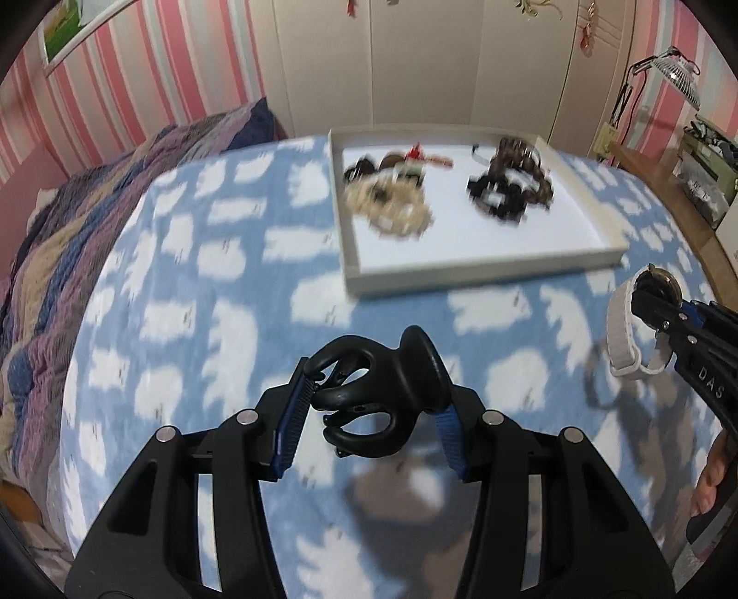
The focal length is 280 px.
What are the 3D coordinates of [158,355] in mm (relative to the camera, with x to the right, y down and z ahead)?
(-190, 56, 201)

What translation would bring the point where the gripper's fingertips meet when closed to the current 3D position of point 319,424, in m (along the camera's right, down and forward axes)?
(-0.034, 0.055, 0.049)

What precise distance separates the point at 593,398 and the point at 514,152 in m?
0.322

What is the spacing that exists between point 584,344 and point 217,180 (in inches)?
18.58

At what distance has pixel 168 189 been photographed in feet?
1.096

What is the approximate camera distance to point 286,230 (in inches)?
10.82

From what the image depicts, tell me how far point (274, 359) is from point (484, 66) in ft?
3.836

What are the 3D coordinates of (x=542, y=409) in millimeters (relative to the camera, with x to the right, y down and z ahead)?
(135, 89, 178)

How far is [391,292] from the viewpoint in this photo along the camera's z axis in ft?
0.773

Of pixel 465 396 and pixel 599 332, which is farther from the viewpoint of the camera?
pixel 599 332

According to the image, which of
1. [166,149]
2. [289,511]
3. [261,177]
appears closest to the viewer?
[289,511]

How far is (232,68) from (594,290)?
5.984ft

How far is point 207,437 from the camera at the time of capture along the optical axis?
6.8 cm

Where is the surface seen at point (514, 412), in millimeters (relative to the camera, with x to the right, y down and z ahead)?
(108, 88, 179)

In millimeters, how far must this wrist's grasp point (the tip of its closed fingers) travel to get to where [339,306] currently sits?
105

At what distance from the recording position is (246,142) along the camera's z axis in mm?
810

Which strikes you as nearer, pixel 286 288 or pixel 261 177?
pixel 286 288

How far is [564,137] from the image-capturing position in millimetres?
952

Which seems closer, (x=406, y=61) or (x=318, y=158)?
(x=318, y=158)

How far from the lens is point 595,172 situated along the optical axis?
36.2 centimetres

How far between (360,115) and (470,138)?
77.0 centimetres

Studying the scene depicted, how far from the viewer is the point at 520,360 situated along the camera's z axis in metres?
0.201

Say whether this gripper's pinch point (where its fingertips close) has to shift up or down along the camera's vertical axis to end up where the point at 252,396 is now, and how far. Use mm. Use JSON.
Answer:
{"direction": "down", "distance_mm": 41}

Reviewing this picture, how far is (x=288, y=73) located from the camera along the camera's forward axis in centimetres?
76.5

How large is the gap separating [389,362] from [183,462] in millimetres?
74

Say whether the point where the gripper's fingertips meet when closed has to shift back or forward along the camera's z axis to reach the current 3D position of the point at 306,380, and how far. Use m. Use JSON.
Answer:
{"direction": "back", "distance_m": 0.032}

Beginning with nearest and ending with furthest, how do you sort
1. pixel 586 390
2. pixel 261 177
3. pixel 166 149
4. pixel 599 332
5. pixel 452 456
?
pixel 452 456
pixel 586 390
pixel 599 332
pixel 261 177
pixel 166 149
